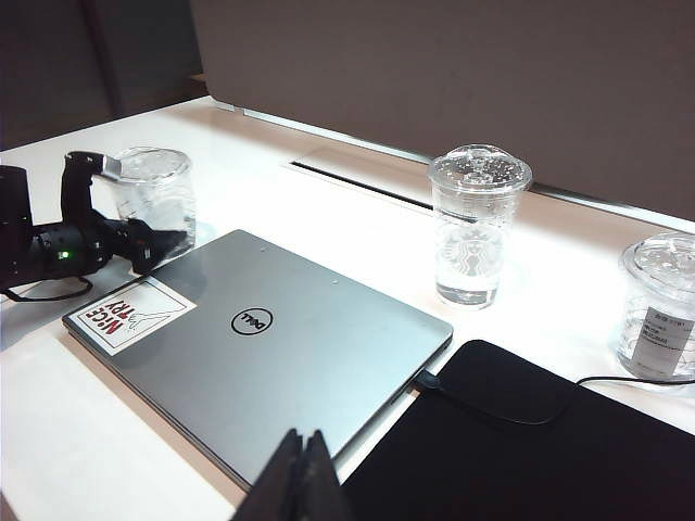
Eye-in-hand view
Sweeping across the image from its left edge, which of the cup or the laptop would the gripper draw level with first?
the laptop
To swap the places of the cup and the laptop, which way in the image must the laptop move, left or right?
right
